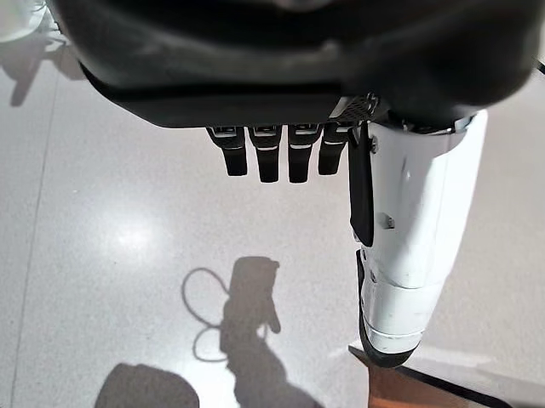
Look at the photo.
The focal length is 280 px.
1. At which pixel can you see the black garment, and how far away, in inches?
I'd need a view that shows the black garment, and this one doesn't.
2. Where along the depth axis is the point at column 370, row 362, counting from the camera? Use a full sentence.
The camera is separated from the point at column 370, row 362 by 19.6 inches.
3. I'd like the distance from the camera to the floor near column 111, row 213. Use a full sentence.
Along the camera's viewing axis, the floor near column 111, row 213 is 22.6 inches out.
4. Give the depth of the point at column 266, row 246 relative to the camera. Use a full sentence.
The depth of the point at column 266, row 246 is 23.1 inches.
